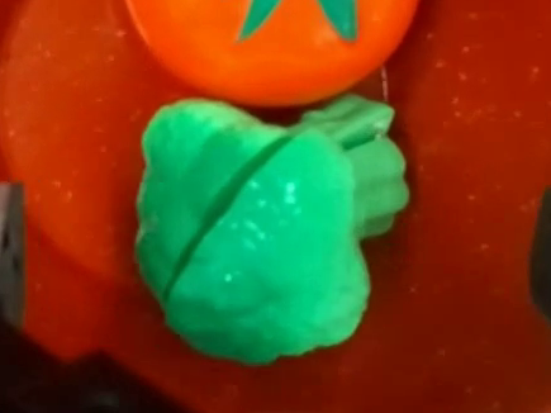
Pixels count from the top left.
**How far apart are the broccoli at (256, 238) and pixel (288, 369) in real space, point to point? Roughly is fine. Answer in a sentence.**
As the crow flies, the broccoli at (256, 238) to pixel (288, 369) is 2 inches.

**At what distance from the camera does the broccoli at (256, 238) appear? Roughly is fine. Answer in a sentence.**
From the look of it, the broccoli at (256, 238) is 6 inches from the camera.

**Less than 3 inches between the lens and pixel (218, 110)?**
no

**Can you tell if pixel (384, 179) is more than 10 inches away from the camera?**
no

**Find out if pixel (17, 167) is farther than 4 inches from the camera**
yes

